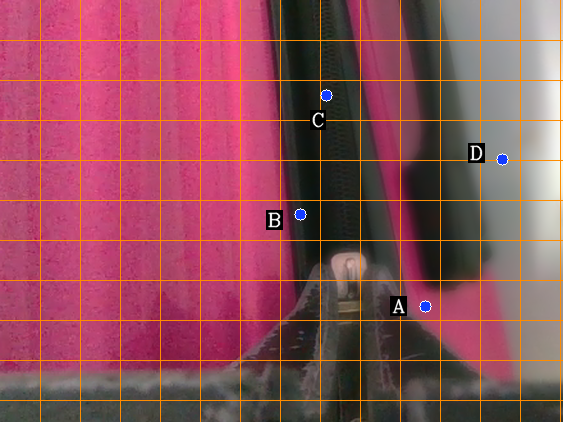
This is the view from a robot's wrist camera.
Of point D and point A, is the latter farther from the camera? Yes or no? No.
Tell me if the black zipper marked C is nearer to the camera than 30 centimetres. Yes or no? Yes.
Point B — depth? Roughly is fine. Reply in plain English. The range from the camera to point B is 16 centimetres.
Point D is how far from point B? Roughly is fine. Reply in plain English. Point D lies at a distance from point B of about 14 centimetres.
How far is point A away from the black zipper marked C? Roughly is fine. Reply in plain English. The straight-line distance between point A and the black zipper marked C is 8 centimetres.
